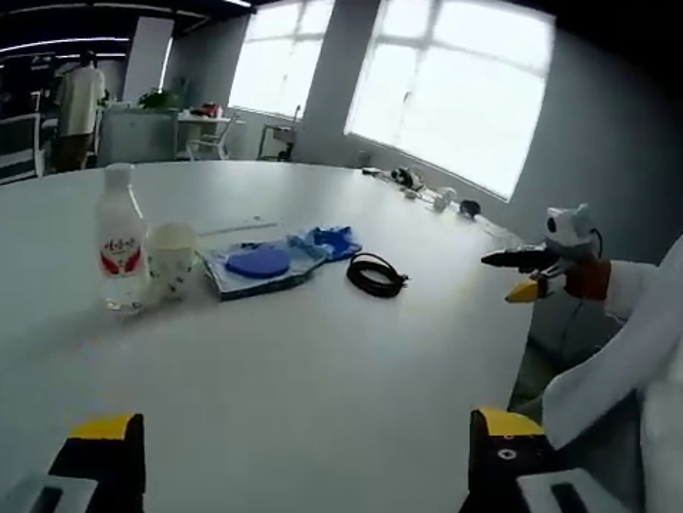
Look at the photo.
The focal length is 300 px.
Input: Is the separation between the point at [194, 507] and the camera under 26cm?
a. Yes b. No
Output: a. Yes
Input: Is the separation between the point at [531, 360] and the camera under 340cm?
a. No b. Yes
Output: b. Yes
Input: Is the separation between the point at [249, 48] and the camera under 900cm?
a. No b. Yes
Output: b. Yes
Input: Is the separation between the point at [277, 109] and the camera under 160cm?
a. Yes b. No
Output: b. No
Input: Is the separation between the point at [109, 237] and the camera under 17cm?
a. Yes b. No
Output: b. No
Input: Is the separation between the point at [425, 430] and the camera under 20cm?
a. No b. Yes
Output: a. No
